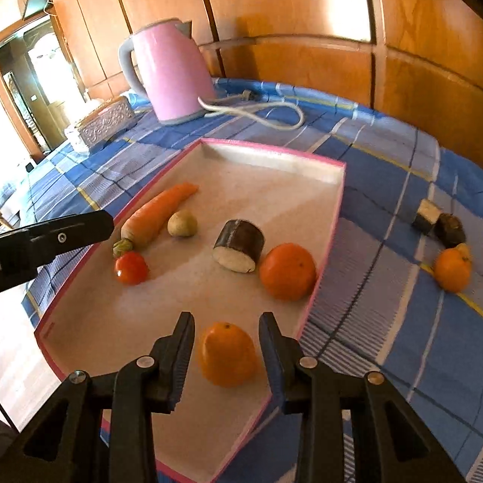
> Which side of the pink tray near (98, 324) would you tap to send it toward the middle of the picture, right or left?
left
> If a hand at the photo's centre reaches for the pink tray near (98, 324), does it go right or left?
left
